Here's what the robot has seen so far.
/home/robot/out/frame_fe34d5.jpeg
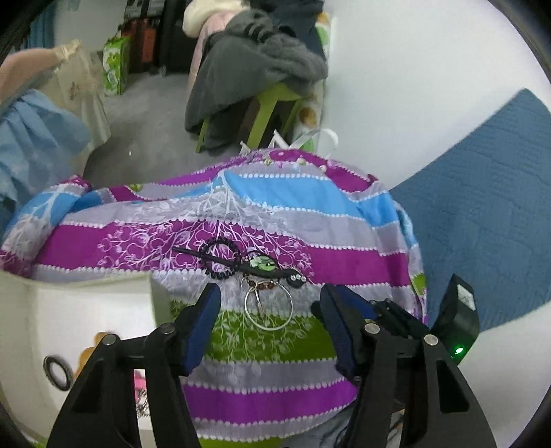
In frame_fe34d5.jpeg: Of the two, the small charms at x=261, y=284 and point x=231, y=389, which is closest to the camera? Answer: point x=231, y=389
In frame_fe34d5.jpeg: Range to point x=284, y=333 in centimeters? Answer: 25.2 centimeters
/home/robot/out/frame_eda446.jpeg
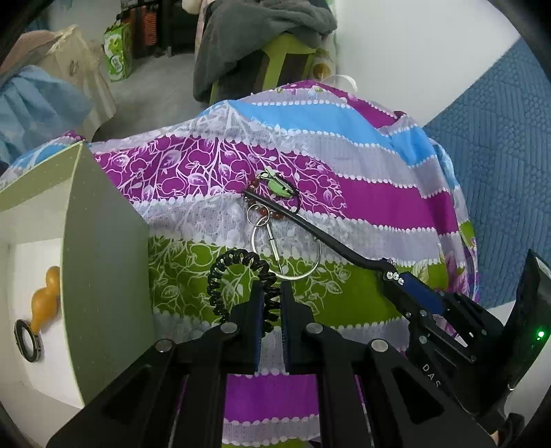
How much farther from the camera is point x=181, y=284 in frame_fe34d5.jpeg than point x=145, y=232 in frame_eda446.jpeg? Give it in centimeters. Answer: 7.2 centimeters
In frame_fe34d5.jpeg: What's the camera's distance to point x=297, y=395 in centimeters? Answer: 21.4 centimeters
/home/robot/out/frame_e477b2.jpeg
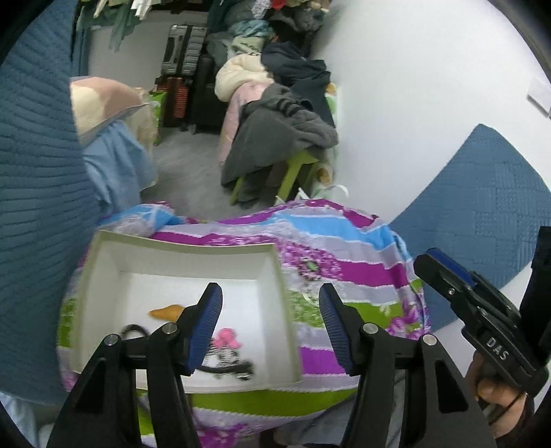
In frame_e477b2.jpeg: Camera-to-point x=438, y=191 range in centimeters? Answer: 43.1 centimeters
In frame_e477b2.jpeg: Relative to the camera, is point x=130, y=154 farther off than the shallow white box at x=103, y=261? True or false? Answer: true
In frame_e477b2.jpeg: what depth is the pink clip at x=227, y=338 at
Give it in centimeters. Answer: 27.6 centimeters
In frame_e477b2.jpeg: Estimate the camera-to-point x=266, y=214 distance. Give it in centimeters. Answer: 63.9 centimeters
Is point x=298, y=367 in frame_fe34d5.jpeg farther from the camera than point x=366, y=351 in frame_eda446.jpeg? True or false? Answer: true
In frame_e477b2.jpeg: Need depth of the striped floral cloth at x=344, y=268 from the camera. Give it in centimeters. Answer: 45.4 centimeters
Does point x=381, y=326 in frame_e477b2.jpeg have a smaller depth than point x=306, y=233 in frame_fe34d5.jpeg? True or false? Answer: false
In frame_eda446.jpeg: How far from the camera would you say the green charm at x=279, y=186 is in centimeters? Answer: 19.9 centimeters
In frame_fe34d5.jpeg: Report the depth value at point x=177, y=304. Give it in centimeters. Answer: 21.4 centimeters
